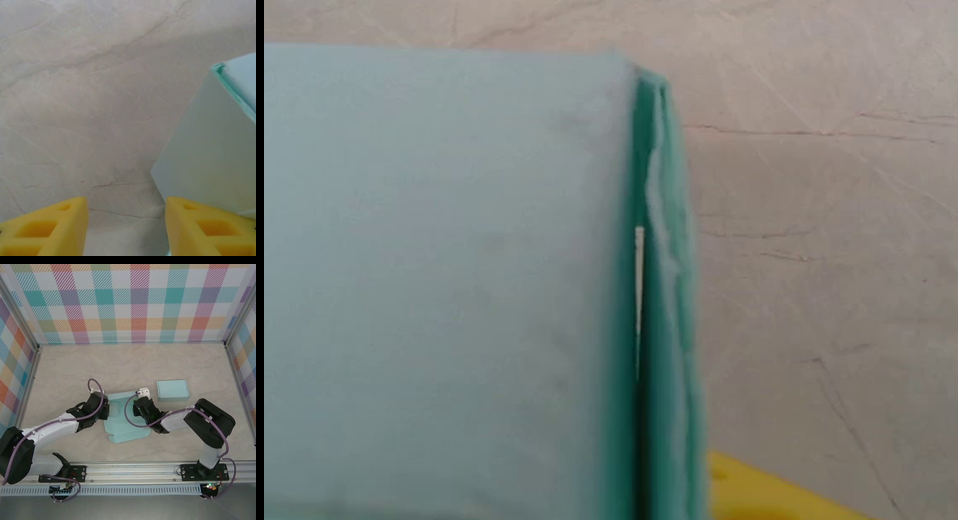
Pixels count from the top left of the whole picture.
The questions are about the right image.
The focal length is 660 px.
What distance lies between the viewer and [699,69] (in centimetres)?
18.1

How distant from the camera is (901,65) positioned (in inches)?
6.75

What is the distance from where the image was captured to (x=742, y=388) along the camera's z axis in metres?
0.137

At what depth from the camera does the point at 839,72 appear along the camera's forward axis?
173mm

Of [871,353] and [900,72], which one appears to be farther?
[900,72]

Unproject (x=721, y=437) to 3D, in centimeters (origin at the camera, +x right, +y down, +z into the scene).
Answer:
(2.2, 3.5, 13.3)

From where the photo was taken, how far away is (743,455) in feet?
0.428

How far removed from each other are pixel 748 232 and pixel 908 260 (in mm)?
35

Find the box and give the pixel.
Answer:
[357, 273]

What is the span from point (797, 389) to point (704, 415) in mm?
20

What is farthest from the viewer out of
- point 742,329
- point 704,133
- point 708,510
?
point 704,133

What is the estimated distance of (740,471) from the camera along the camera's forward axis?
0.079 metres

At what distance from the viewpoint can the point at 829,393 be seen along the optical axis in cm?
13.4

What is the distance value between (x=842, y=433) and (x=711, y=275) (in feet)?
0.140

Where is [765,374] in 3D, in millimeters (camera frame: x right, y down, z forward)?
(32, 24, 137)

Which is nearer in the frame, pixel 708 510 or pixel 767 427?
pixel 708 510

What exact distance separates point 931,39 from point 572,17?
10.3cm

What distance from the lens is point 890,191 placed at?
15.4 cm
